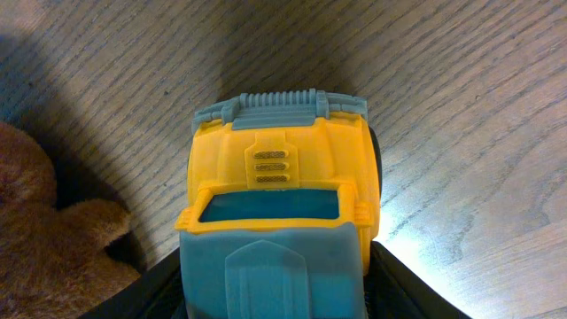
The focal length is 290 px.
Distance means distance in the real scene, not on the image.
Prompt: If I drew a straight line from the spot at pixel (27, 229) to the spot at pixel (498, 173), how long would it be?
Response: 7.0 inches.

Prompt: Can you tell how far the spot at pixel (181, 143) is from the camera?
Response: 4.8 inches.

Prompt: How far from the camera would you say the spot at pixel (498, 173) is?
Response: 4.5 inches.

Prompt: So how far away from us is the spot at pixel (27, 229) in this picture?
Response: 3.9 inches.

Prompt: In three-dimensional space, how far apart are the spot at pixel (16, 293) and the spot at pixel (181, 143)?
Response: 2.8 inches.

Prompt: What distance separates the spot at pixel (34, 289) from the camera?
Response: 3.8 inches.

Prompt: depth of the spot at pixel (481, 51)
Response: 3.9 inches.

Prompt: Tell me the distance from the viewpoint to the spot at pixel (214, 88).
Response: 4.4 inches.

